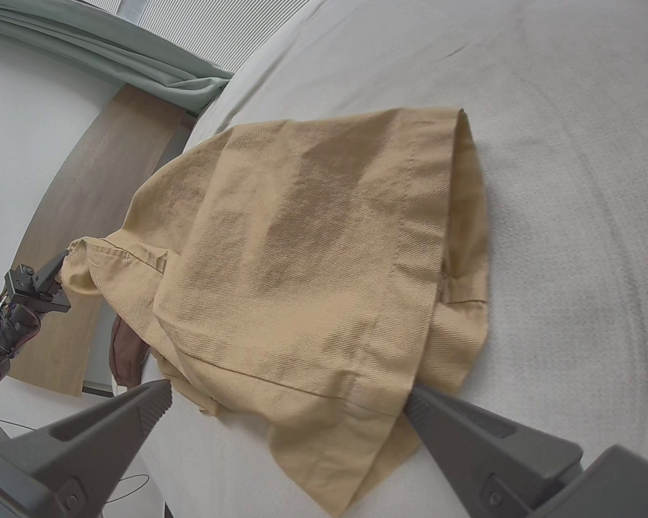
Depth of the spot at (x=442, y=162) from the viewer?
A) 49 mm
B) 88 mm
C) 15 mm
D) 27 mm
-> B
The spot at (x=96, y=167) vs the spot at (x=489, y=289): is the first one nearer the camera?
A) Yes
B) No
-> B
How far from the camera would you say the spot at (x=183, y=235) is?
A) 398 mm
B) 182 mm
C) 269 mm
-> B
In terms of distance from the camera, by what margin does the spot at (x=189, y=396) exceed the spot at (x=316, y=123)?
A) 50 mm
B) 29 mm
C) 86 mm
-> C
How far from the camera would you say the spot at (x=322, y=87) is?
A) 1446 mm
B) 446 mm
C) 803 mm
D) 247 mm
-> D
